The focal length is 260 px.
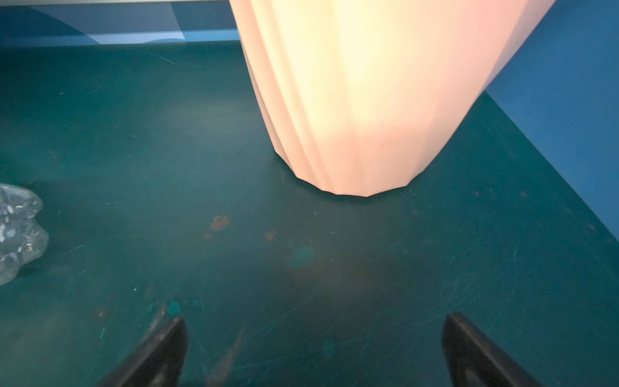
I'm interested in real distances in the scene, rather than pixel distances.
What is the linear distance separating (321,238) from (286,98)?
97 mm

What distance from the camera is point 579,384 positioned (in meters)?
0.15

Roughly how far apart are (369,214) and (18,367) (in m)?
0.23

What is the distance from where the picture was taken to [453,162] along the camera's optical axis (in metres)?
0.24

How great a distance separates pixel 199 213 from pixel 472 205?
0.718ft

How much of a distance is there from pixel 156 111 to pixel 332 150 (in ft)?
0.72

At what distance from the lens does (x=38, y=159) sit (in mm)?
233

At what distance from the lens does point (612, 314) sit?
0.550ft

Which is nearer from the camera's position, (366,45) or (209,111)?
(366,45)

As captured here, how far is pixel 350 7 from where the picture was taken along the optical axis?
94mm

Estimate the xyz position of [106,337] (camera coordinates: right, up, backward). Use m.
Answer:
(-0.119, -0.079, -0.154)

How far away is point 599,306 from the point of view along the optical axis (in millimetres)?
170

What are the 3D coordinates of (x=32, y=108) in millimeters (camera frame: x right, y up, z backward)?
(-299, 86, -272)

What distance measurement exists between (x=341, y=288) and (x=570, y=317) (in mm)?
141

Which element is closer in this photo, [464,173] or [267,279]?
[267,279]

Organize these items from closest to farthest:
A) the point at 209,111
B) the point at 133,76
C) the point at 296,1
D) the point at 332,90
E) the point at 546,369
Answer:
the point at 296,1 → the point at 332,90 → the point at 546,369 → the point at 209,111 → the point at 133,76

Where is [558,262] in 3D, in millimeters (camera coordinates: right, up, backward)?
(175, -45, -187)

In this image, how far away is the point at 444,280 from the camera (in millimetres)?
178

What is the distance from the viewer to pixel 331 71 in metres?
0.12

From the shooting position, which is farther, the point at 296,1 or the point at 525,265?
the point at 525,265

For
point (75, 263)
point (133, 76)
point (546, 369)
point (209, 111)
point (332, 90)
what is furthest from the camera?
point (133, 76)

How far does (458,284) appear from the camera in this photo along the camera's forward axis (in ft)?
0.58

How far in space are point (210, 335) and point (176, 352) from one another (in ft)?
0.23
